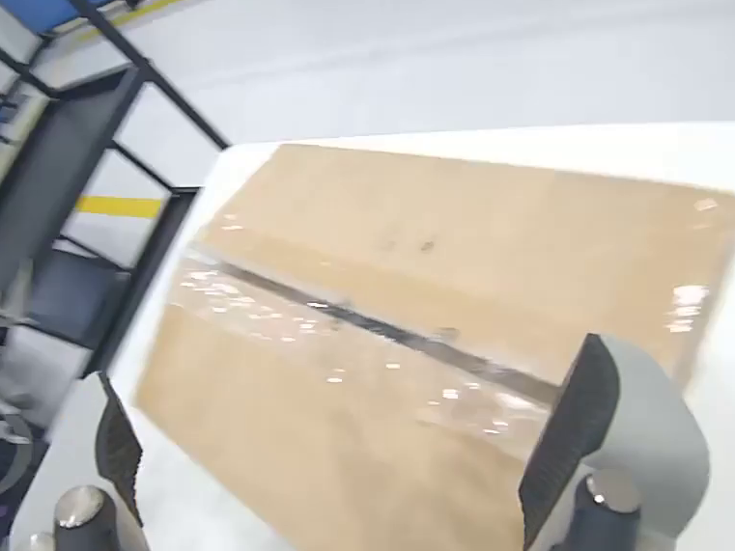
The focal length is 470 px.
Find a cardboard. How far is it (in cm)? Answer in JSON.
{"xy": [383, 454], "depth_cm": 22.7}
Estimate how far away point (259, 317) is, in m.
0.304
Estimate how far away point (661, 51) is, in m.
1.150
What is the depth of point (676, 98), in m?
1.076
